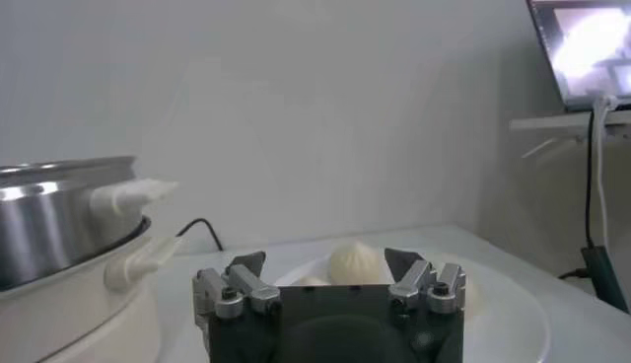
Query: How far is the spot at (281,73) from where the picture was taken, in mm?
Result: That's 654 mm.
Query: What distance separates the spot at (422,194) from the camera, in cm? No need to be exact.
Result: That's 74 cm.
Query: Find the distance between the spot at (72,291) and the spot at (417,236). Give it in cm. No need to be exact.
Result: Straight line: 60 cm.
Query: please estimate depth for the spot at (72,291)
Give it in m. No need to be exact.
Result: It's 0.24 m away.
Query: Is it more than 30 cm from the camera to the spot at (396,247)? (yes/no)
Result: yes
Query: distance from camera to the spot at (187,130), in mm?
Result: Somewhere near 645 mm.
